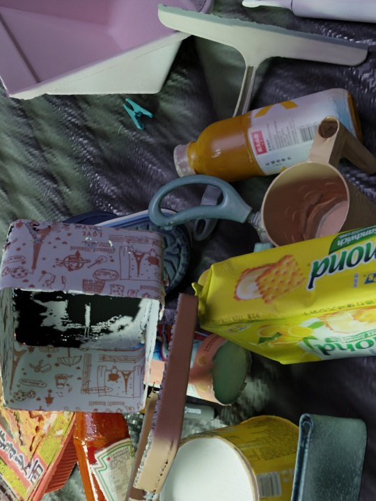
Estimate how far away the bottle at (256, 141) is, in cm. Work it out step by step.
Edges: (175, 167), (357, 115)
Physical size across the line of sight ~ 19.2 cm
Size in pixels = sqrt((357 - 175)**2 + (167 - 115)**2) = 189 px
Focal length ~ 640 px
Depth = focal length * physical size / size in pixels = 640 * 19.2 / 189 = 65.0 cm
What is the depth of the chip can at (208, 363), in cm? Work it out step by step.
Edges: (151, 353), (247, 376)
Physical size across the line of sight ~ 10.5 cm
Size in pixels = sqrt((247 - 151)**2 + (376 - 353)**2) = 99 px
Depth = focal length * physical size / size in pixels = 640 * 10.5 / 99 = 67.9 cm
